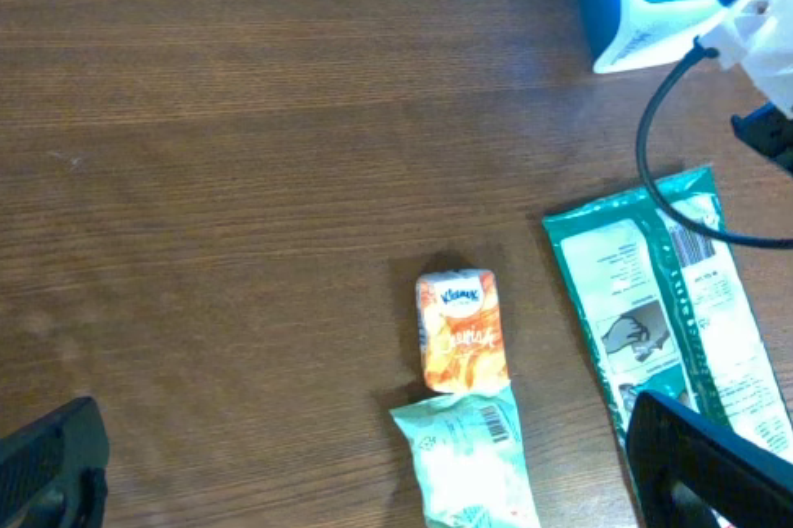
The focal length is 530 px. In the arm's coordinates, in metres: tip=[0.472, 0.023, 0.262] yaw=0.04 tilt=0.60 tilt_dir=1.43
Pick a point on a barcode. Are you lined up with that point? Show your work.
Barcode: at (493, 421)
Where the gripper would land if lowered vertically: (319, 338)
Gap right in the picture ≈ 0.112 m
Gap up in the picture ≈ -0.052 m
Picture right, in the arm's axes = (cos(yaw), sin(yaw)) = (cos(0.04), sin(0.04)) = (0.999, 0.040)
Picture up, in the arm's axes = (-sin(yaw), cos(yaw)) = (-0.040, 0.999)
Move = gap right * picture right + gap up * picture up = 0.112 * (0.999, 0.040) + (-0.052) * (-0.040, 0.999) = (0.114, -0.047) m
New position = tip + move = (0.472, 0.023) + (0.114, -0.047) = (0.586, -0.024) m
Length of the move = sqrt(0.114^2 + (-0.047)^2) = 0.123 m
Lined up (within 0.02 m)? 0.123 >= 0.02, so no
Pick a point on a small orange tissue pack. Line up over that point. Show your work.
Small orange tissue pack: at (457, 295)
Where the gripper would land if lowered vertically: (319, 338)
Gap right in the picture ≈ 0.089 m
Gap up in the picture ≈ 0.029 m
Picture right, in the arm's axes = (cos(yaw), sin(yaw)) = (cos(0.04), sin(0.04)) = (0.999, 0.040)
Picture up, in the arm's axes = (-sin(yaw), cos(yaw)) = (-0.040, 0.999)
Move = gap right * picture right + gap up * picture up = 0.089 * (0.999, 0.040) + 0.029 * (-0.040, 0.999) = (0.088, 0.033) m
New position = tip + move = (0.472, 0.023) + (0.088, 0.033) = (0.560, 0.056) m
Length of the move = sqrt(0.088^2 + 0.033^2) = 0.094 m
Lined up already (within 0.02 m)? 0.094 >= 0.02, so no
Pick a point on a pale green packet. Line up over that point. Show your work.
Pale green packet: at (656, 292)
Where the gripper would land if lowered vertically: (319, 338)
Gap right in the picture ≈ 0.240 m
Gap up in the picture ≈ 0.033 m
Picture right, in the arm's axes = (cos(yaw), sin(yaw)) = (cos(0.04), sin(0.04)) = (0.999, 0.040)
Picture up, in the arm's axes = (-sin(yaw), cos(yaw)) = (-0.040, 0.999)
Move = gap right * picture right + gap up * picture up = 0.240 * (0.999, 0.040) + 0.033 * (-0.040, 0.999) = (0.238, 0.043) m
New position = tip + move = (0.472, 0.023) + (0.238, 0.043) = (0.710, 0.066) m
Length of the move = sqrt(0.238^2 + 0.043^2) = 0.242 m
Lined up already (within 0.02 m)? 0.242 >= 0.02, so no
